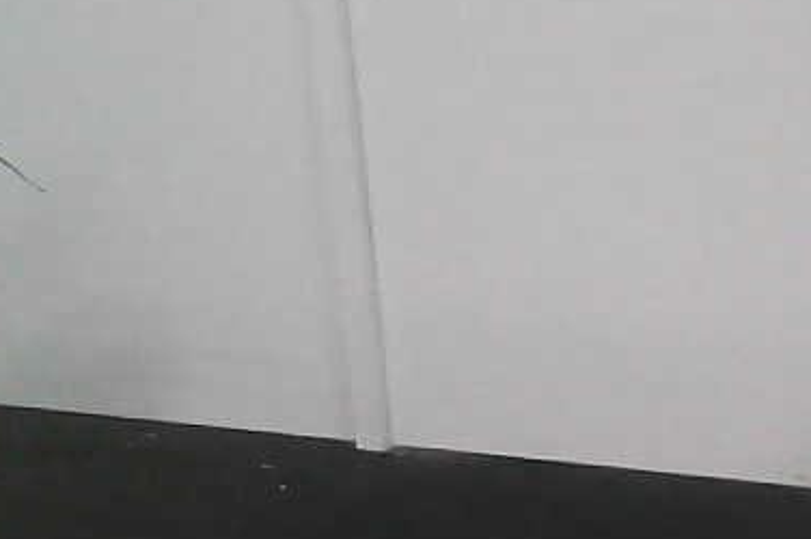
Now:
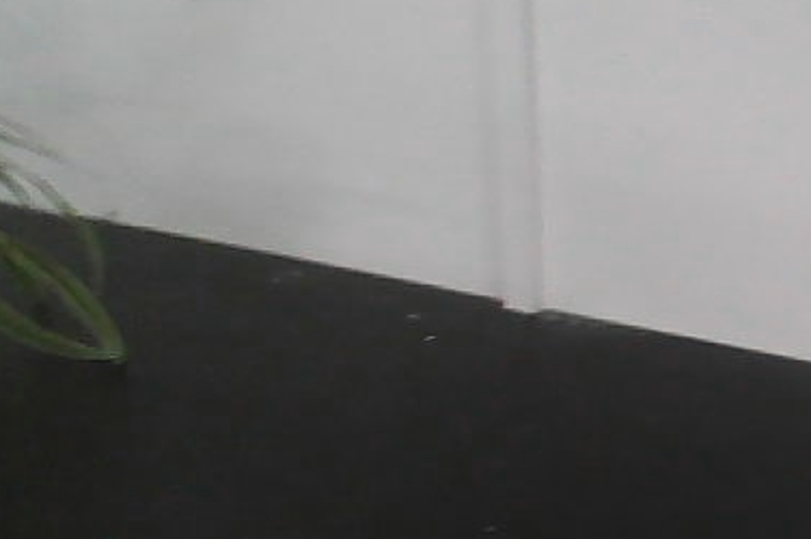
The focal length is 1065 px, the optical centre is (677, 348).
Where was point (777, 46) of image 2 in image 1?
[576, 198]
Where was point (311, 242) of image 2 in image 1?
[165, 404]
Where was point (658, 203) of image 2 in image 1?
[489, 341]
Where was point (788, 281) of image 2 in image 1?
[613, 399]
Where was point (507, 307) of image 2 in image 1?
[360, 447]
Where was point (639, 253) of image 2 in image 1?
[477, 386]
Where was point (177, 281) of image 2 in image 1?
[34, 456]
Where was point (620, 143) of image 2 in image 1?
[448, 290]
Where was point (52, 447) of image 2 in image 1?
out of view
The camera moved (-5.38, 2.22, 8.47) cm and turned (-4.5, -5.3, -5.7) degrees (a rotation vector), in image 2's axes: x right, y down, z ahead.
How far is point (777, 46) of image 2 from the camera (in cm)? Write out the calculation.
Match in image 1: (576, 198)
Lens distortion: small
With the camera's turn undone = (576, 198) rotated by (4.5, 5.3, 5.7) degrees = (694, 108)
Shift in x = 694 - 777 = -83 px
Pixels from centre = 694 - 677 = 17 px
Depth = (focal length · move right - pixels from centre · move ahead) / shift = (1065 · (-5.38) - 17 · 8.47) / (-83) = (-5729.7 - 143.99) / (-83) = -5873.69 / (-83) = 70.8 cm
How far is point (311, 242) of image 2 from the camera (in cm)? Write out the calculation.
Match in image 1: (165, 404)
Lens distortion: small
With the camera's turn undone = (165, 404) rotated by (4.5, 5.3, 5.7) degrees = (282, 275)
Shift in y = 275 - 242 = 33 px
Pixels from centre = 275 - 348 = -73 px
Depth = (focal length · move down - pixels from centre · move ahead) / shift = (1065 · 2.22 - (-73) · 8.47) / 33 = (2364.3 - (-618.31)) / 33 = 2982.61 / 33 = 90.4 cm
